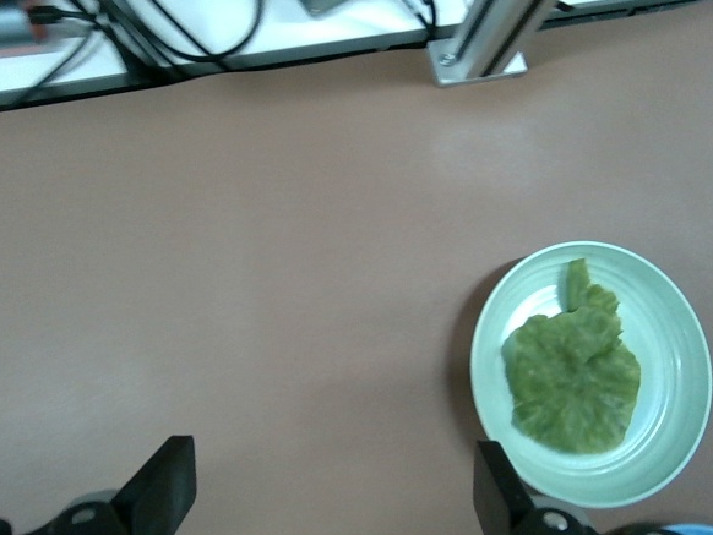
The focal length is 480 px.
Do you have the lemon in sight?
No
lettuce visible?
Yes
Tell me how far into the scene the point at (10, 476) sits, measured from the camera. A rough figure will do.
31 cm
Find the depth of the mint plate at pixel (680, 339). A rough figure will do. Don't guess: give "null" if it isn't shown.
37 cm
